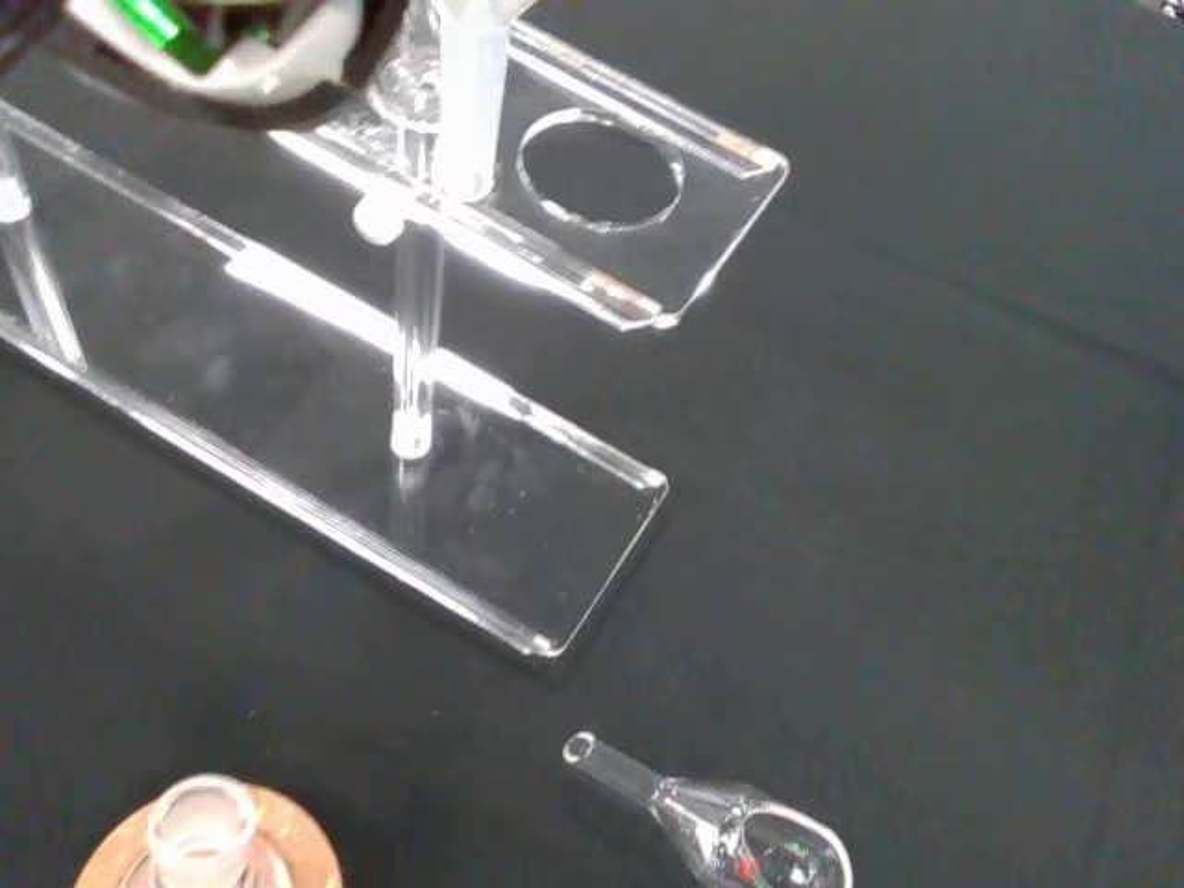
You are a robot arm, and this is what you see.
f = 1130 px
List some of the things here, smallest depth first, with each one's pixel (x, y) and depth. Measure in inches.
1. clear glass flask: [202, 831]; 11.6 in
2. glass flask on cork ring: [206, 831]; 11.6 in
3. clear glass flask: [727, 835]; 15.1 in
4. clear acrylic rack: [345, 413]; 18.6 in

